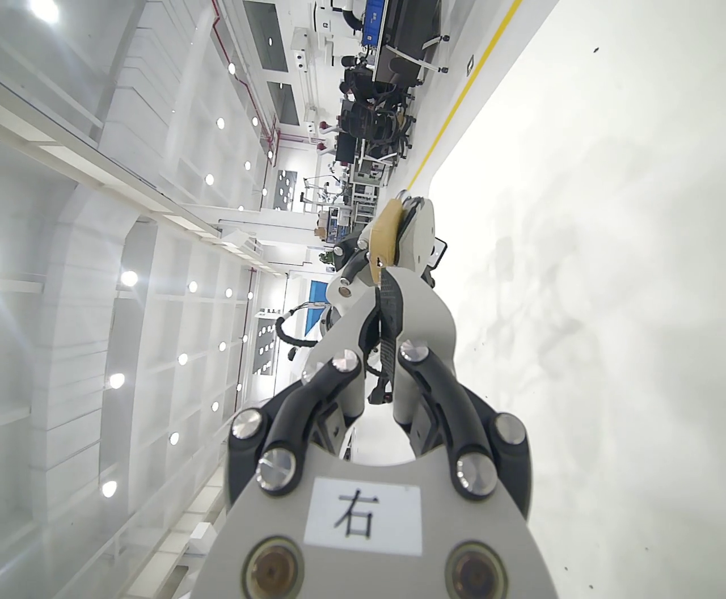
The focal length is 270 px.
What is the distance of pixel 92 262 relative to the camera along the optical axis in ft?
10.171

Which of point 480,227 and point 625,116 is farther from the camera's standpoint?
point 480,227

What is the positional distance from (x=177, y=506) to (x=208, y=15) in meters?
8.746

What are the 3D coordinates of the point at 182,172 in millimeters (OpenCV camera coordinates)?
(-3262, -1960, 4582)

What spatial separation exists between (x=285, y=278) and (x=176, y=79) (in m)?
4.327

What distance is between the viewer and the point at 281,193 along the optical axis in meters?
6.780

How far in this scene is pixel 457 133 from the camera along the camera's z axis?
2430 millimetres

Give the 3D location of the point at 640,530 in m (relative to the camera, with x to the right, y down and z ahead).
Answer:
(0.171, 0.156, 0.145)

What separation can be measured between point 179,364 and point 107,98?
415.7 centimetres

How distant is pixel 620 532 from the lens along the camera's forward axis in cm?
15.7

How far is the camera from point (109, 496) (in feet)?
10.506

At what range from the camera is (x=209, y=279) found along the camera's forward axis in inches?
216.87

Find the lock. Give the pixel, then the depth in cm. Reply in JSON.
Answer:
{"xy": [384, 239], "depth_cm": 16.7}

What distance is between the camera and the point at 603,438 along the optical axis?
182 millimetres

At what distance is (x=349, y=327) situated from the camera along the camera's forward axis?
0.095 meters

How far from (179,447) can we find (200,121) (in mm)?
6063

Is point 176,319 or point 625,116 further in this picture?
point 176,319

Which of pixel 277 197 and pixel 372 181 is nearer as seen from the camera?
pixel 372 181
